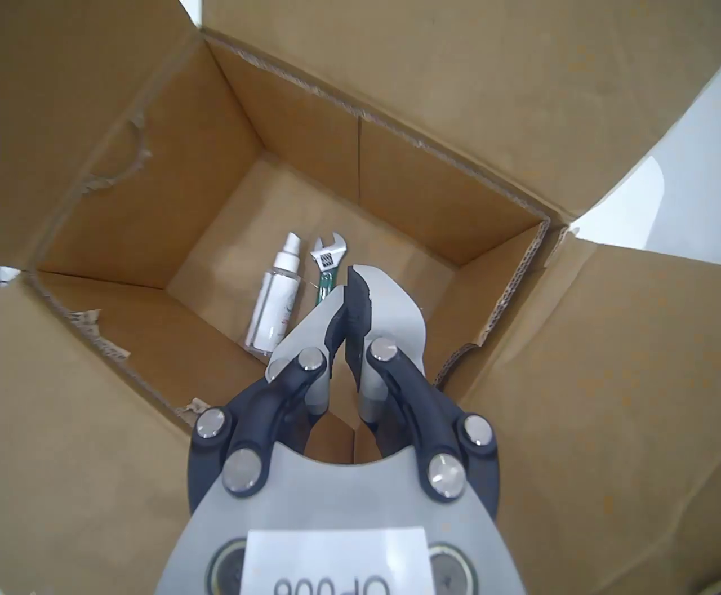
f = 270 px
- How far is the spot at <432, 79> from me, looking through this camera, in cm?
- About 15.1 centimetres.
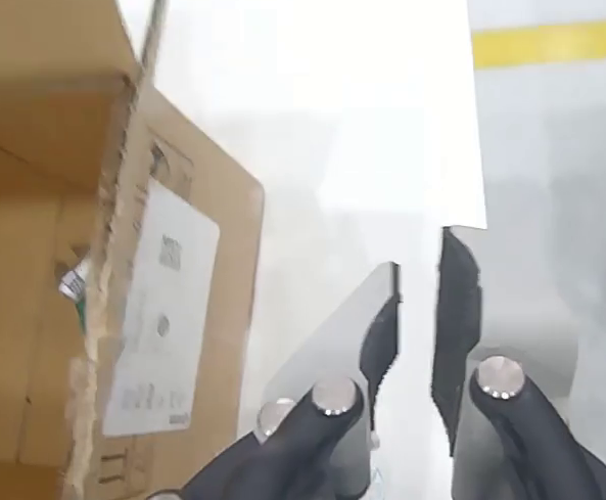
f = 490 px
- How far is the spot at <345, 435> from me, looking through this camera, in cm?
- About 8.2 centimetres.
